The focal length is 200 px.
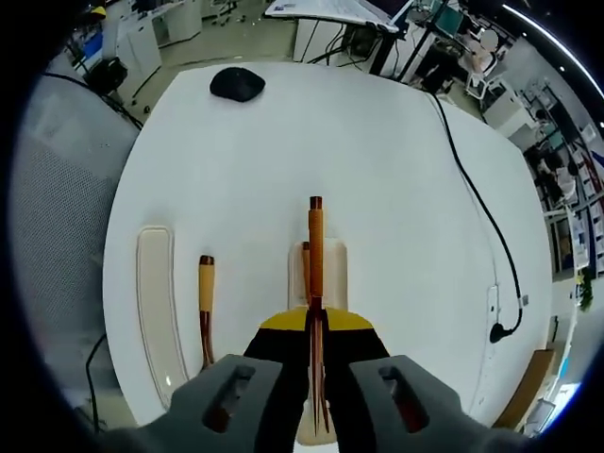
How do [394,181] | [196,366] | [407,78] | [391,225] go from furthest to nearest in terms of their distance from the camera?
[407,78], [394,181], [391,225], [196,366]

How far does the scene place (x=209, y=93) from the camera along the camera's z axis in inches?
10.07

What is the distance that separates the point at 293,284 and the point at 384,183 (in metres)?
0.165

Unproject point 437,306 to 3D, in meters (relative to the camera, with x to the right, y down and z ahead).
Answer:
(0.161, 0.108, 0.199)

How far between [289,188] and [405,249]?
0.153 meters

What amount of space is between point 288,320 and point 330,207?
0.149 meters

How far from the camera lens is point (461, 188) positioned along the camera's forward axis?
26.8cm

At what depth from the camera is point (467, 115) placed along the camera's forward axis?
377 mm

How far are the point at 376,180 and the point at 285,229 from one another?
0.129 m

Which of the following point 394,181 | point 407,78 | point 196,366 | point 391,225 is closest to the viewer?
point 196,366

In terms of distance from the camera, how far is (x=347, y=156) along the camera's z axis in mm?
245

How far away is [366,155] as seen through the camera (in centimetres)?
25.1

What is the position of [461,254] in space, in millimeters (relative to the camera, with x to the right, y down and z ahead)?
(218, 49, 227)

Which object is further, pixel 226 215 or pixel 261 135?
pixel 261 135

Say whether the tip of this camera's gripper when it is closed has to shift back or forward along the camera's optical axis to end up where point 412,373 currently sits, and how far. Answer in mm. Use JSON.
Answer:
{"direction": "back", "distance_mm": 82}

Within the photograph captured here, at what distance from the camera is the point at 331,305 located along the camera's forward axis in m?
0.177

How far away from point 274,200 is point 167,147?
18.2 cm

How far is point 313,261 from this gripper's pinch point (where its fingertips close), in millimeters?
32

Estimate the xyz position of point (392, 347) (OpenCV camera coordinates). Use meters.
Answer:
(0.091, 0.142, 0.177)

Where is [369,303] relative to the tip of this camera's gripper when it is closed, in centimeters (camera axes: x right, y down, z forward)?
(5.0, 3.1, 6.3)

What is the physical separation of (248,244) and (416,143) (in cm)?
29.4

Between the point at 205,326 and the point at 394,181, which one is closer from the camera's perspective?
the point at 205,326

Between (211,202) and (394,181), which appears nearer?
(211,202)

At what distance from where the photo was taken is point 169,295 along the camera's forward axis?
16.0 centimetres

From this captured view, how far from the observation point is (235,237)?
193 millimetres

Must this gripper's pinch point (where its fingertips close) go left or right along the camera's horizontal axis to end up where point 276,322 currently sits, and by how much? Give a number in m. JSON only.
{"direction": "left", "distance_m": 0.028}

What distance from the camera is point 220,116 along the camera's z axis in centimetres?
24.0
